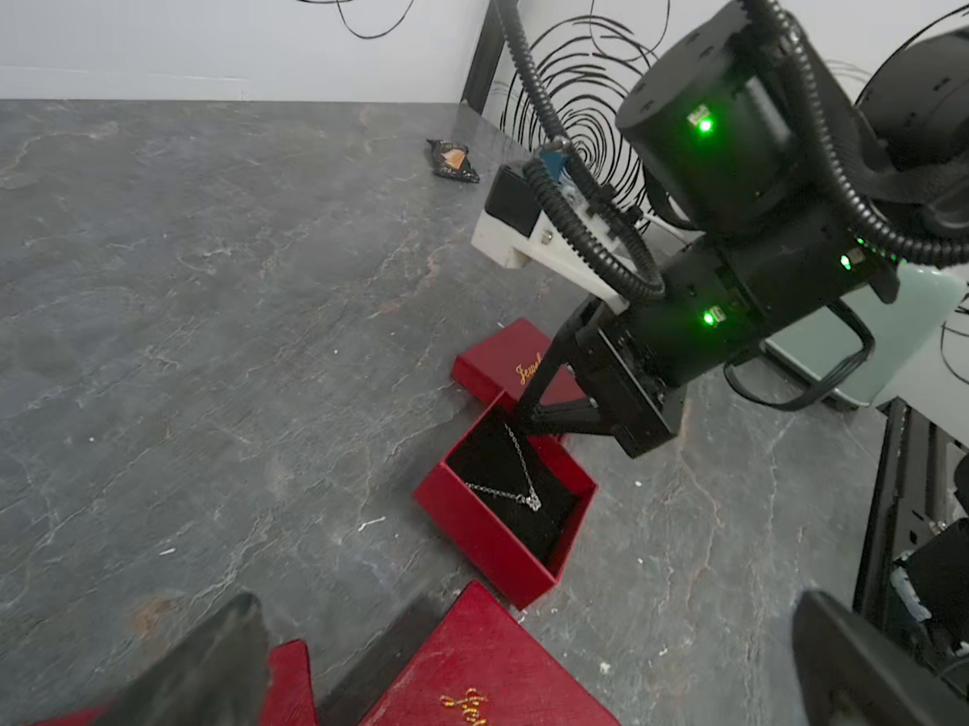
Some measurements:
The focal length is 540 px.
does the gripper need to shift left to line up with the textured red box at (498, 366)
yes
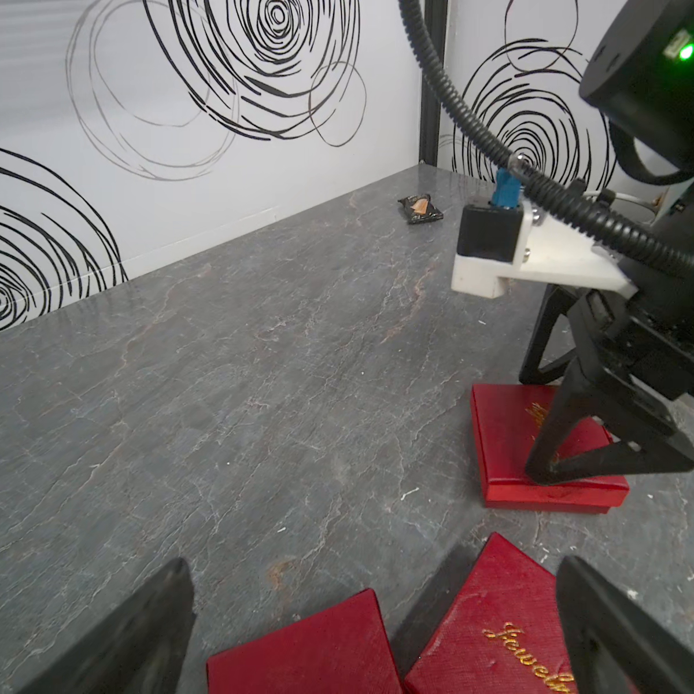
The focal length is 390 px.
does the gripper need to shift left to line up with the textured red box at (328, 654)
yes
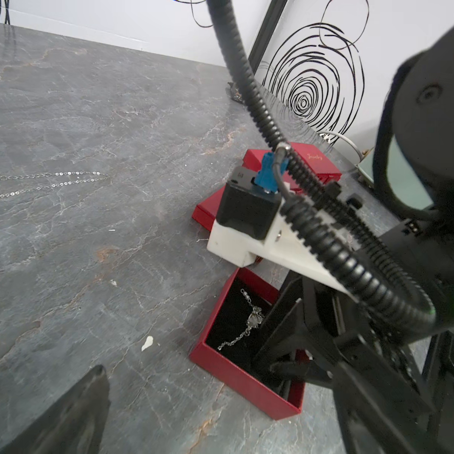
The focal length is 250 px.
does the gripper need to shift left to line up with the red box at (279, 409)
no
